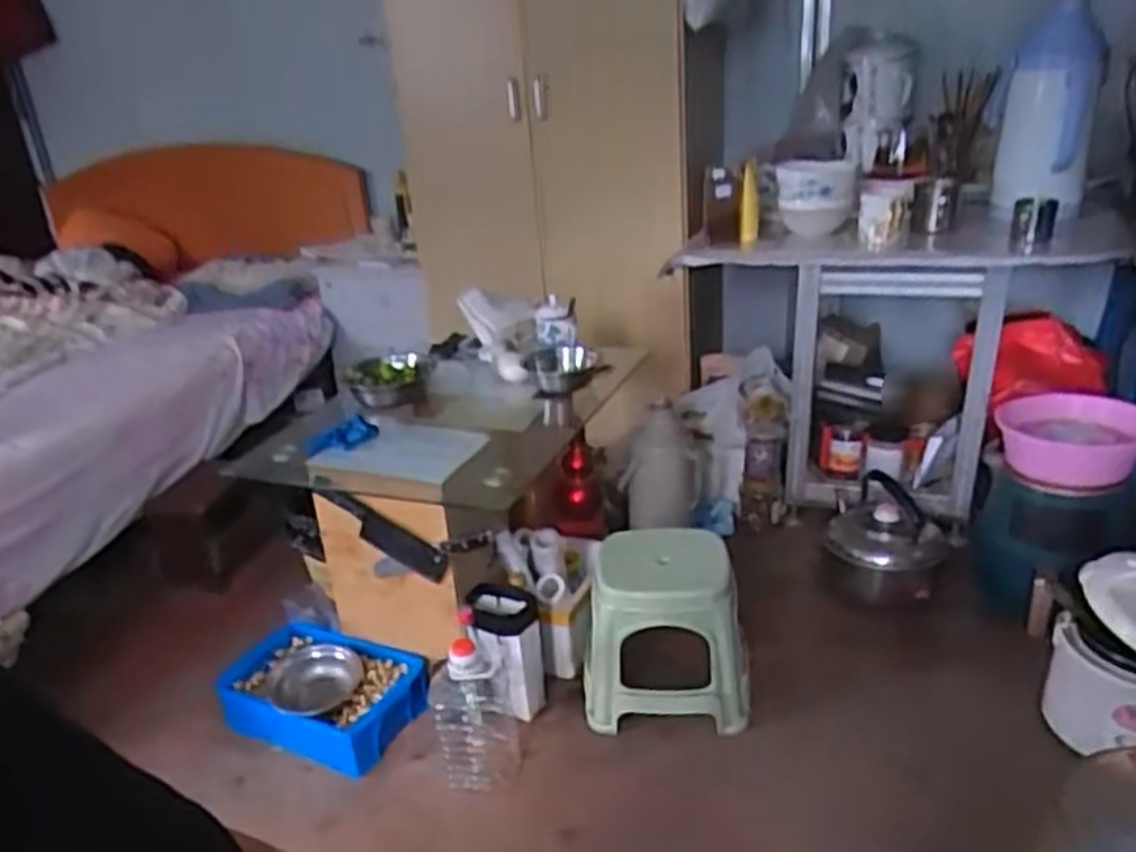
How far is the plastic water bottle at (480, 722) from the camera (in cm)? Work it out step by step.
Edges: (457, 638), (492, 789)
Physical size ≈ 28.0 cm
Size in the image = √((492 - 457)² + (789 - 638)²) = 155 px
Focal length ≈ 910 px
Depth = focal length · physical size / size in the image = 910 · 28.0 / 155 = 164.4 cm
